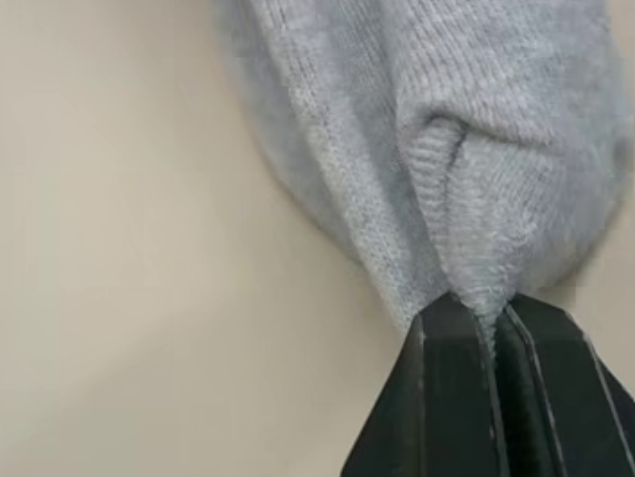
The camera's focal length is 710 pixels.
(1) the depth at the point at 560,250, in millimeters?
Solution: 94 millimeters
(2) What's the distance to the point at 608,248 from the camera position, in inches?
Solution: 4.3 inches
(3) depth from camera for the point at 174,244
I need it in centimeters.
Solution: 12.0 centimeters
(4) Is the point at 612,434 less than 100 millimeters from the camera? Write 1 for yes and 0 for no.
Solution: 1
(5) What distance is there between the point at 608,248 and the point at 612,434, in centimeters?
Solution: 5.2 centimeters
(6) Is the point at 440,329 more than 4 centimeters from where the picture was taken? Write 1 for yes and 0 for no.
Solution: 1
